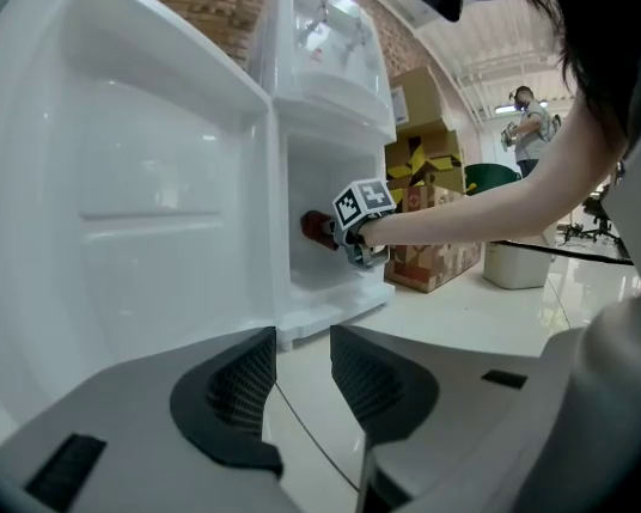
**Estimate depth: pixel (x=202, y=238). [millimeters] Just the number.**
166

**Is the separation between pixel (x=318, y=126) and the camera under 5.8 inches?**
No.

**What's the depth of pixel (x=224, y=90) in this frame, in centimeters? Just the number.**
13.1

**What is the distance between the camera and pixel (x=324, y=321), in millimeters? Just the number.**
314

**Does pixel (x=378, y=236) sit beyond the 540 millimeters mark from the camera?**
No.

